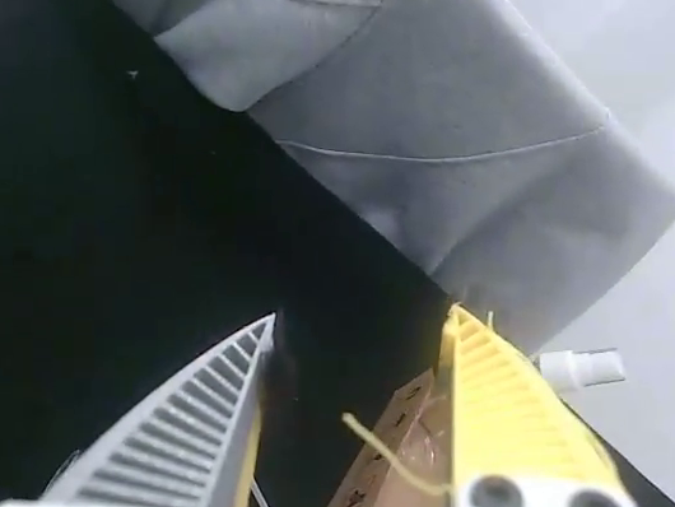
The scene depth at the surface at <450, 133> is 41.5 cm.
Depth-wise, of the surface at <661, 15> and the surface at <191, 150>, the nearer is the surface at <191, 150>.
Of the two, the surface at <369, 368> and the surface at <329, 426>, the farther is the surface at <369, 368>.
From the lens, the surface at <327, 7> is about 34.8 cm away.
Looking through the camera, the surface at <389, 129> is about 42.7 cm away.
A string stretched from the surface at <389, 129> to the surface at <329, 426> would measure 21.5 cm.
